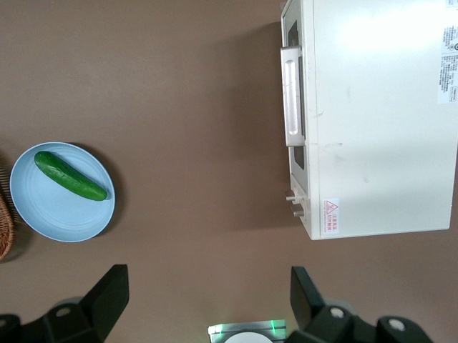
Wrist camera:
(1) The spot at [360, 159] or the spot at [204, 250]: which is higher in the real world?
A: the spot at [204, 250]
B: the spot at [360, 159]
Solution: B: the spot at [360, 159]
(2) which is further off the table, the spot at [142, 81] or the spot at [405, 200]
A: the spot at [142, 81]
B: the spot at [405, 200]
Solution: B: the spot at [405, 200]
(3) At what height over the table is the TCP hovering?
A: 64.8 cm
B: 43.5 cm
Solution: B: 43.5 cm
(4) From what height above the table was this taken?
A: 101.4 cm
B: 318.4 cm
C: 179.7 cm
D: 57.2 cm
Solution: D: 57.2 cm
